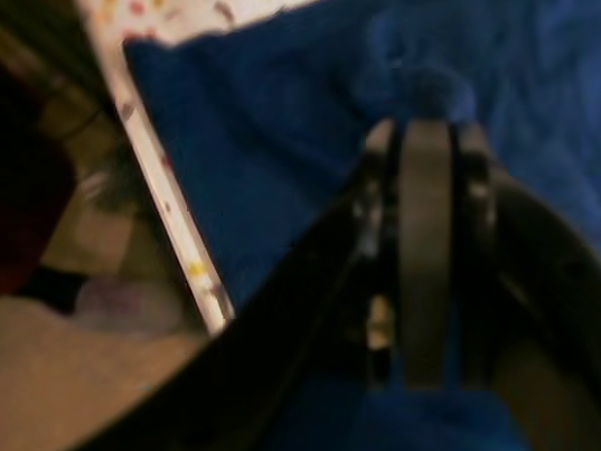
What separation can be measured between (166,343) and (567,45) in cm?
99.8

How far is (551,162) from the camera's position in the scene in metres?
0.298

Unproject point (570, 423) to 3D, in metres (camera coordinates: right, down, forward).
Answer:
(0.031, 0.023, 0.066)

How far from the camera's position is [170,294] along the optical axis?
113.7 centimetres

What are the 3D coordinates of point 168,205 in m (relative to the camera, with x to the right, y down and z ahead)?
(-0.064, -0.010, 0.338)

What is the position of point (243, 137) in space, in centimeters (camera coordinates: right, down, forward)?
(-2.9, -4.8, 34.8)

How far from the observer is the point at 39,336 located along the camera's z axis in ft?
4.113

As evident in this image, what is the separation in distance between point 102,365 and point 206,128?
37.48 inches

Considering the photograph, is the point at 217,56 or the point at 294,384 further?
the point at 217,56

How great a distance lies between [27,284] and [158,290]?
0.191 metres

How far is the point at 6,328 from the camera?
4.187ft

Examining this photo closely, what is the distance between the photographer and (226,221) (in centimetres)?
32.9

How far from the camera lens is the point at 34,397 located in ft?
4.006

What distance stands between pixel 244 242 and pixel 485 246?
240 millimetres

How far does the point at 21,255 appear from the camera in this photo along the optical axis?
100.7 cm

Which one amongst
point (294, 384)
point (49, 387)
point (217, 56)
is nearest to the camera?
point (294, 384)

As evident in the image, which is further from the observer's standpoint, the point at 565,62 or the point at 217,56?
the point at 217,56

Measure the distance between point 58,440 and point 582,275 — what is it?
4.110ft

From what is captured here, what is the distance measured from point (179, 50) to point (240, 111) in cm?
5.8

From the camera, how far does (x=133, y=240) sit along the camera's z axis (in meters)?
1.194

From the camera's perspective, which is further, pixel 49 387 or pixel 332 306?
pixel 49 387

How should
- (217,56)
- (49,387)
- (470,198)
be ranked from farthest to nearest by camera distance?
(49,387) > (217,56) > (470,198)

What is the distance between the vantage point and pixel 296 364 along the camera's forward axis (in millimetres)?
69
